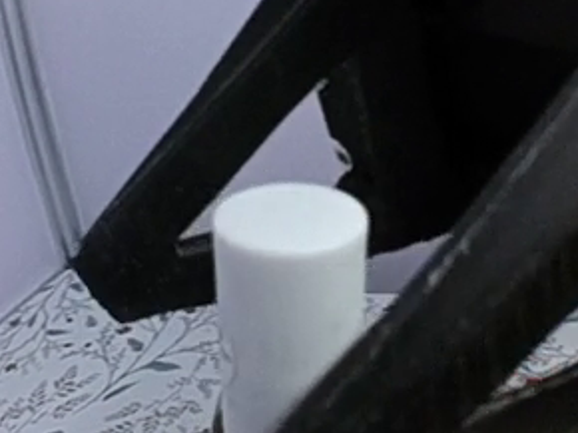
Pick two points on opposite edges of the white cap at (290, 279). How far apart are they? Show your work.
Real size ≈ 2.3 cm
Edge pixels: (290, 184), (290, 410)
Apparent size = 410 − 184 = 226 px
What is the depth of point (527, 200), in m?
0.059
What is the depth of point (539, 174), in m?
0.060
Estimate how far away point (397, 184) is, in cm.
13.6
